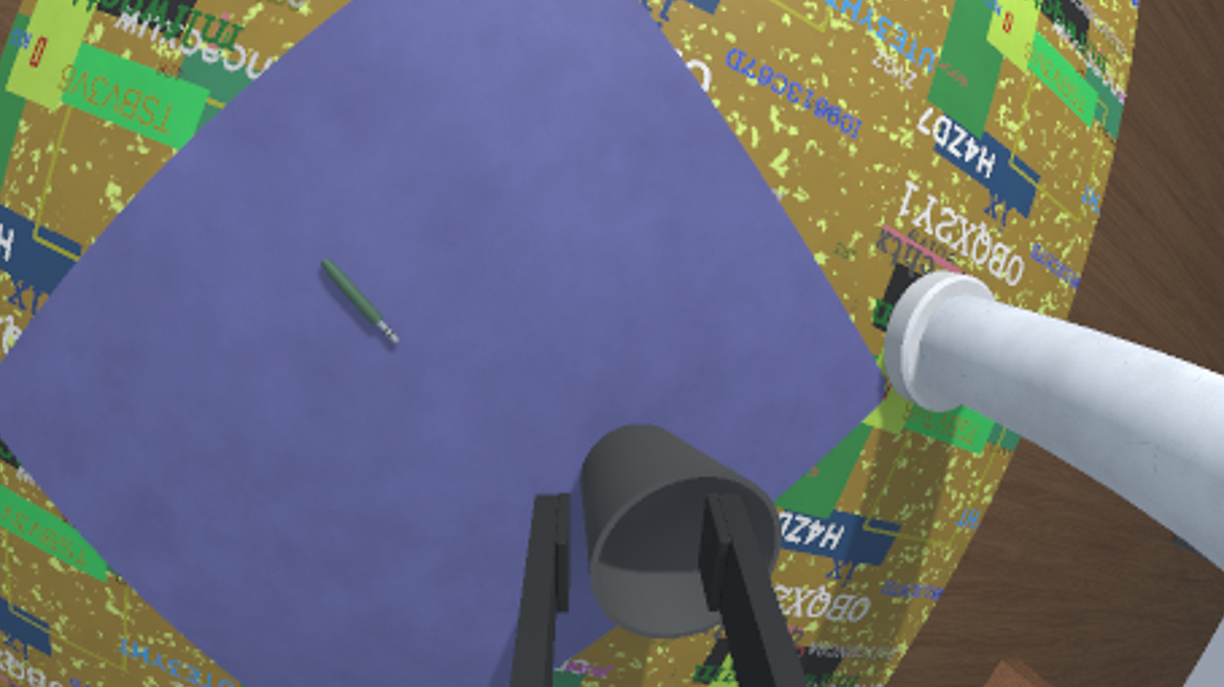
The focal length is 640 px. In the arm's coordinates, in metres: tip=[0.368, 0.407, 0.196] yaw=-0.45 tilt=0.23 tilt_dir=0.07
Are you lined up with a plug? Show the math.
Plug: pixel (357, 297)
Going straight down, the gripper lands at: (527, 322)
Error right in the image ≈ -0.084 m
Error up in the image ≈ 0.015 m
Image right, in the arm's axes = (cos(yaw), sin(yaw)) = (cos(-0.45), sin(-0.45)) = (0.900, -0.435)
Image up, in the arm's axes = (-sin(yaw), cos(yaw)) = (0.435, 0.900)
Move = error right × image right + error up × image up = -0.084 × (0.900, -0.435) + 0.015 × (0.435, 0.900) = (-0.069, 0.050) m
Goal = tip + move = (0.368, 0.407) + (-0.069, 0.050) = (0.299, 0.457) m
Distance to move = √((-0.069)² + 0.050²) = 0.085 m
Lined up (within 0.02 m)? 0.085 ≥ 0.02, so no
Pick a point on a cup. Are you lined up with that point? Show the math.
Cup: pixel (659, 529)
Going straight down, the gripper lands at: (527, 322)
Error right in the image ≈ 0.070 m
Error up in the image ≈ -0.116 m
Image right, in the arm's axes = (cos(yaw), sin(yaw)) = (cos(-0.45), sin(-0.45)) = (0.900, -0.435)
Image up, in the arm's axes = (-sin(yaw), cos(yaw)) = (0.435, 0.900)
Move = error right × image right + error up × image up = 0.070 × (0.900, -0.435) + (-0.116) × (0.435, 0.900) = (0.013, -0.135) m
Goal = tip + move = (0.368, 0.407) + (0.013, -0.135) = (0.381, 0.272) m
Distance to move = √(0.013² + (-0.135)²) = 0.136 m
Lined up (within 0.02 m)? 0.136 ≥ 0.02, so no
